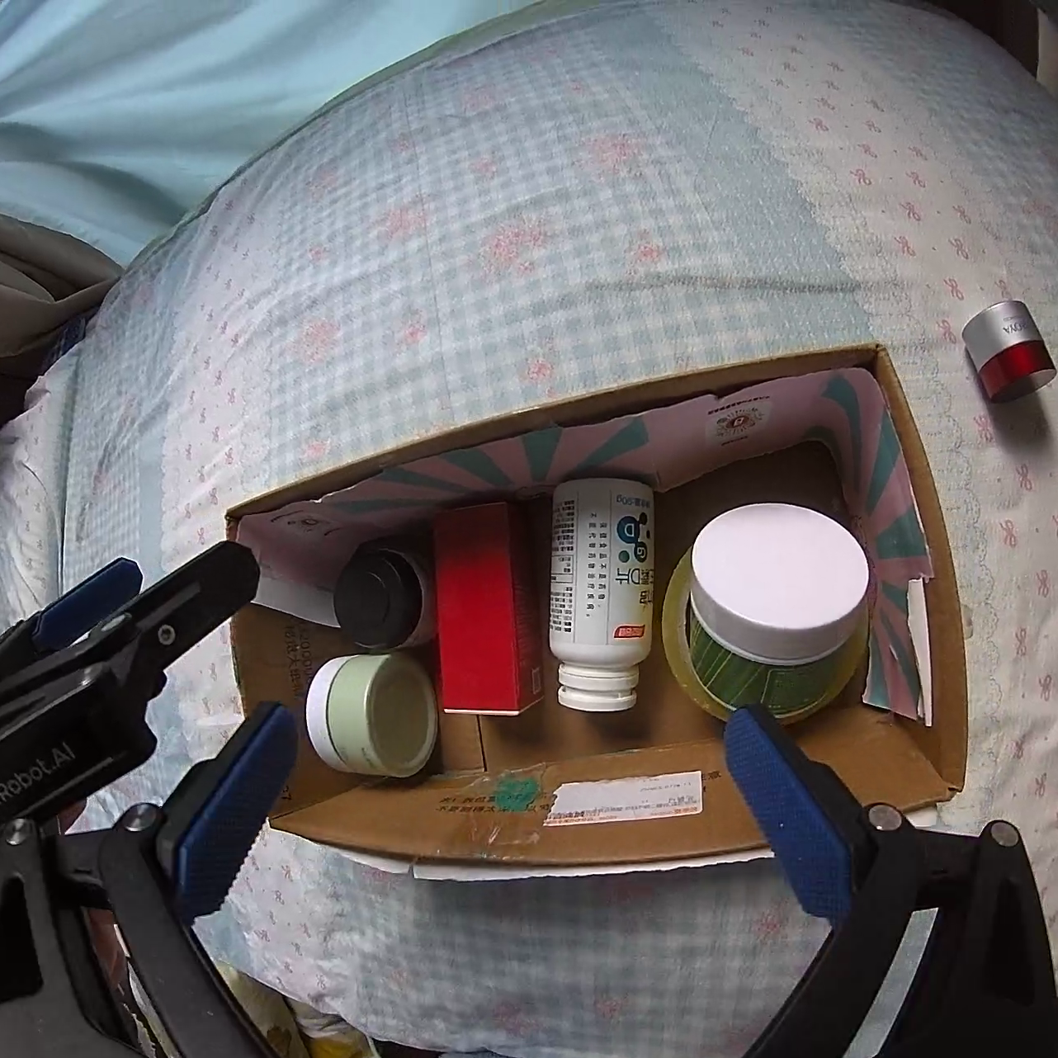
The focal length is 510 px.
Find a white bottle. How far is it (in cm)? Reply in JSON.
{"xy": [600, 597], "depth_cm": 21.9}
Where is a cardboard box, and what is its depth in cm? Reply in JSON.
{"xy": [481, 802], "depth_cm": 22.2}
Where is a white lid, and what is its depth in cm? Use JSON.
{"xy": [779, 583], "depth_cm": 15.5}
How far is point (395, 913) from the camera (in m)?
0.295
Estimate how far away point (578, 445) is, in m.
0.198
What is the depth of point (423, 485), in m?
0.227
